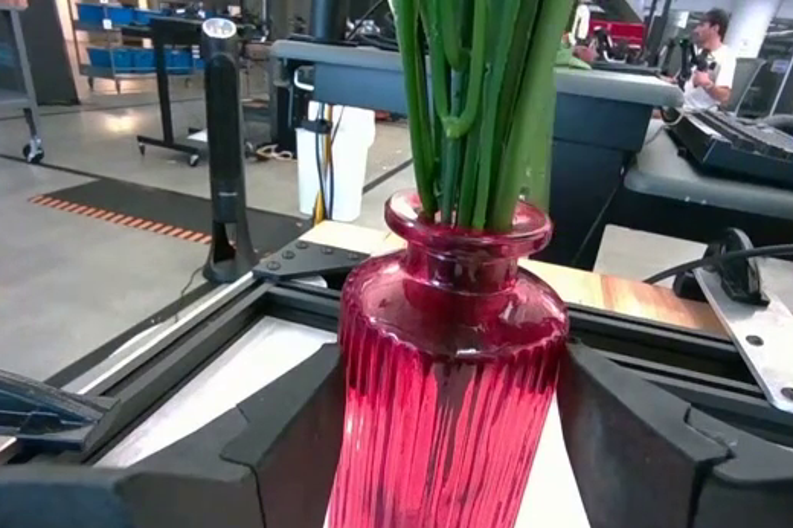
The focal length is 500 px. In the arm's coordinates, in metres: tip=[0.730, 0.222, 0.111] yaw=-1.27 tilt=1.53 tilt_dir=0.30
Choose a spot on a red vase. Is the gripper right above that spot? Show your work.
Red vase: pixel (447, 399)
Going straight down, the gripper lands at: (448, 365)
Gap right in the picture ≈ -0.001 m
Gap up in the picture ≈ -0.014 m
Picture right, in the arm's axes = (cos(yaw), sin(yaw)) = (cos(-1.27), sin(-1.27)) = (0.296, -0.955)
Picture up, in the arm's axes = (-sin(yaw), cos(yaw)) = (0.955, 0.296)
Move = gap right × picture right + gap up × picture up = -0.001 × (0.296, -0.955) + (-0.014) × (0.955, 0.296) = (-0.014, -0.003) m
Goal = tip + move = (0.730, 0.222) + (-0.014, -0.003) = (0.716, 0.219) m
Length of the move = √((-0.014)² + (-0.003)²) = 0.014 m
Lined up (within 0.02 m)? 0.014 < 0.02, so yes
